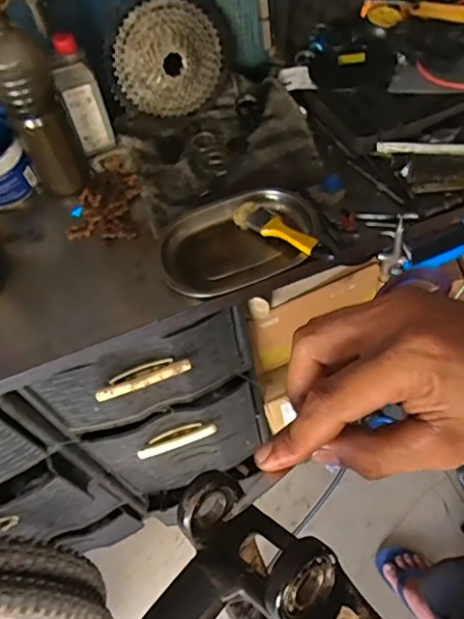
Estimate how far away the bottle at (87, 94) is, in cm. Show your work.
Edges: (55, 33), (105, 151)
Physical span ≈ 19.2 cm
Span in the image = √((105 − 55)² + (151 − 33)²) = 128 px
Focal length ≈ 540 px
Distance from the camera = focal length × physical span ÷ span in the image = 540 × 19.2 ÷ 128 = 81.0 cm
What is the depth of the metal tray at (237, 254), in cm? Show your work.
Edges: (162, 269), (316, 213)
Physical span ≈ 22.6 cm
Span in the image = √((316 − 162)² + (269 − 213)²) = 164 px
Distance from the camera = focal length × physical span ÷ span in the image = 540 × 22.6 ÷ 164 = 74.4 cm
